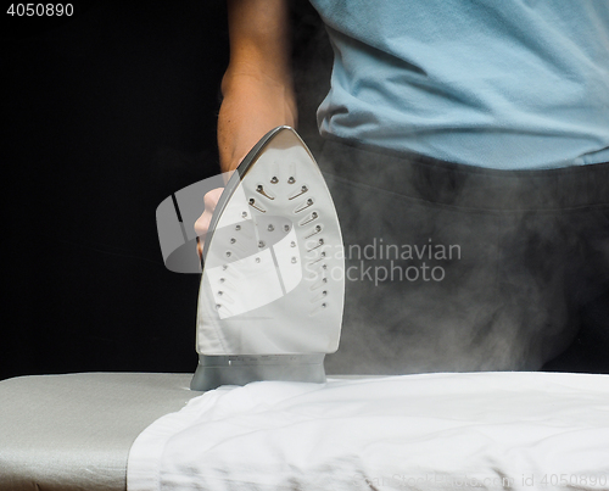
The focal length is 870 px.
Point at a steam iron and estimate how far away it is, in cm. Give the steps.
Position in the image: (272, 271)
Endpoints: (255, 380), (289, 127)
Size in pixels = √((289 - 255)² + (380 - 127)²) = 255 px
Real size ≈ 27.0 cm
Distance from the camera = focal length · real size / size in pixels = 870 · 27.0 / 255 = 92.1 cm
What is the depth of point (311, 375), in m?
0.968
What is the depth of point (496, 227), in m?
1.028
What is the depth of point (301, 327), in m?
0.934
